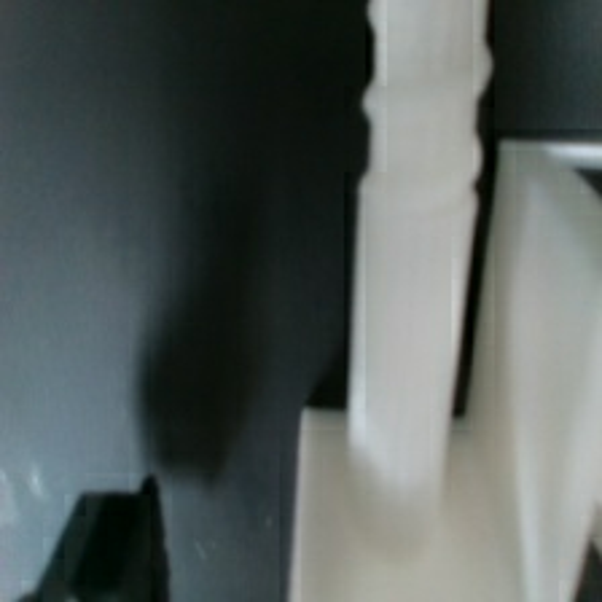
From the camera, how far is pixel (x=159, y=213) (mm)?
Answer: 73mm.
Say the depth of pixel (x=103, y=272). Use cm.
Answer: 7.6cm.
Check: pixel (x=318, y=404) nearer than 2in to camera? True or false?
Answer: False.
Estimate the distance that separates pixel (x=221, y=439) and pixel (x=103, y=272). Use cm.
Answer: 2.8cm.
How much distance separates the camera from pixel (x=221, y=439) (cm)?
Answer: 8.5cm.
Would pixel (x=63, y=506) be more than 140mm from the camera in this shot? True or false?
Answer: False.
